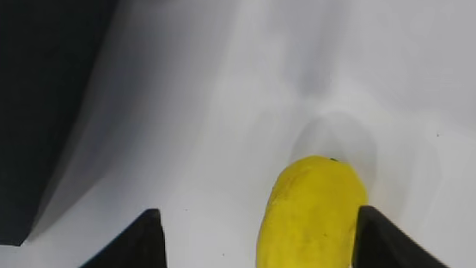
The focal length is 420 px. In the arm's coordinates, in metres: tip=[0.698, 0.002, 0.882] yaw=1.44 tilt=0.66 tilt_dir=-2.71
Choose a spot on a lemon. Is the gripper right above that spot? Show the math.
Lemon: at (310, 233)
Spot straight below the gripper: (304, 225)
Gap right in the image ≈ 0.003 m
Gap up in the image ≈ -0.004 m
Image right, in the arm's axes = (cos(yaw), sin(yaw)) = (cos(1.44), sin(1.44)) = (0.130, 0.991)
Image up, in the arm's axes = (-sin(yaw), cos(yaw)) = (-0.991, 0.130)
Move = gap right * image right + gap up * image up = 0.003 * (0.130, 0.991) + (-0.004) * (-0.991, 0.130) = (0.004, 0.002) m
Target = tip + move = (0.698, 0.002) + (0.004, 0.002) = (0.702, 0.004) m
Distance to move = sqrt(0.004^2 + 0.002^2) = 0.004 m
Lined up (within 0.02 m)? 0.004 < 0.02, so yes
